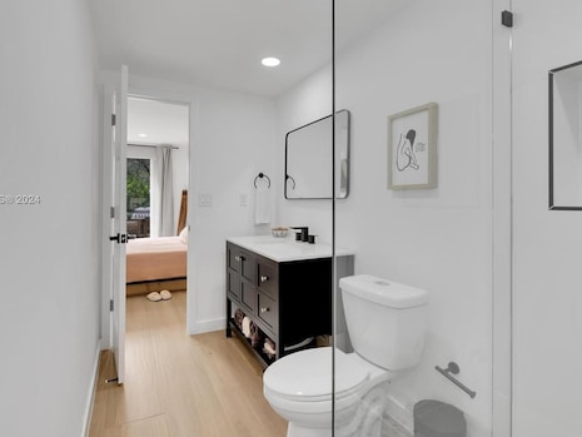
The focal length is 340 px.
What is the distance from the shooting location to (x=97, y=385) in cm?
222

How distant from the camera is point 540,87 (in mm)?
1237

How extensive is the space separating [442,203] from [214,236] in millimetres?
2303

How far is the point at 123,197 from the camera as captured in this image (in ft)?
7.20

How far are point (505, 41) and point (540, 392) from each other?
1.31 meters

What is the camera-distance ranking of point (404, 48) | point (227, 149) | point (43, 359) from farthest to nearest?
point (227, 149)
point (404, 48)
point (43, 359)

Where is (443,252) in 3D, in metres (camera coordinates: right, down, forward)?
(0.56, 0.12, 1.28)

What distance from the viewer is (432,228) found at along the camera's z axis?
1.29 metres

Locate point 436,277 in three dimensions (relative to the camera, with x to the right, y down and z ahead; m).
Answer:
(0.53, 0.21, 1.29)

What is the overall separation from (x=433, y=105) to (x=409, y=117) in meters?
0.09

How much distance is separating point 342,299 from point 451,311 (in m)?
0.39

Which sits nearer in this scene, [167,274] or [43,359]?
[43,359]

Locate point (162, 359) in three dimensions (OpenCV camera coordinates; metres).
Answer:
(-0.97, 1.06, 2.58)

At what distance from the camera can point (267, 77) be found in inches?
112

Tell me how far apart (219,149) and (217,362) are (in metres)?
1.82

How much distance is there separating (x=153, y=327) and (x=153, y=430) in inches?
59.9

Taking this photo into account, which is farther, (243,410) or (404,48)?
(243,410)

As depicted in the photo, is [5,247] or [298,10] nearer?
[5,247]

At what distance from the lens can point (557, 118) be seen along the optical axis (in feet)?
3.94

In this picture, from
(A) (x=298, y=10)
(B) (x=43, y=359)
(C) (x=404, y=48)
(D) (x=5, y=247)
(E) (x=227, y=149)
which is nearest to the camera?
(D) (x=5, y=247)

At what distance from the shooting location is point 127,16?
1896 mm

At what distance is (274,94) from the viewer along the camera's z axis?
10.9 feet

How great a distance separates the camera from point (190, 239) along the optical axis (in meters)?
3.09
